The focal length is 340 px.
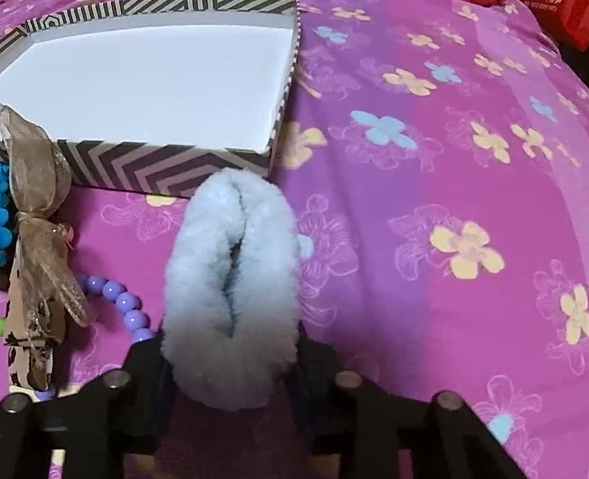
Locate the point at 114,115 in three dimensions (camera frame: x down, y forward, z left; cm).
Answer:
(-8.5, 19.7, 12.0)

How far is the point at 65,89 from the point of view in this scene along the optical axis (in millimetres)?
214

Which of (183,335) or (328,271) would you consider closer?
(183,335)

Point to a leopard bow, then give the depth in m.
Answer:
(36, 325), 0.090 m

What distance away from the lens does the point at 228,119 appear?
0.199m

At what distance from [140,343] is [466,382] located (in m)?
0.131

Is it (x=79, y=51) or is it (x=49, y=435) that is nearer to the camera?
(x=49, y=435)

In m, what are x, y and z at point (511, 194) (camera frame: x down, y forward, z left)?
(-0.027, 0.192, -0.146)

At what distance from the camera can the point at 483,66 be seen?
30.1 cm

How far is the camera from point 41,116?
19.4 centimetres

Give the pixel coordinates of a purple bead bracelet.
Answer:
(125, 308)

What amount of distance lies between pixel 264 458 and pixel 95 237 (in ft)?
0.416

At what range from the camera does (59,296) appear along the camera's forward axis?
0.102m

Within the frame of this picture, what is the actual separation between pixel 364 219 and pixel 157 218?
0.336 ft

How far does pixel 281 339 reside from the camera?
86mm

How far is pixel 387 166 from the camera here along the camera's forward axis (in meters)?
0.191

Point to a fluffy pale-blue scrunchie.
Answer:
[237, 286]

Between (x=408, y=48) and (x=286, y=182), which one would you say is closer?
(x=286, y=182)

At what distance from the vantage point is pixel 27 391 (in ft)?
0.326

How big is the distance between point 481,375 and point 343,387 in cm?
9.3
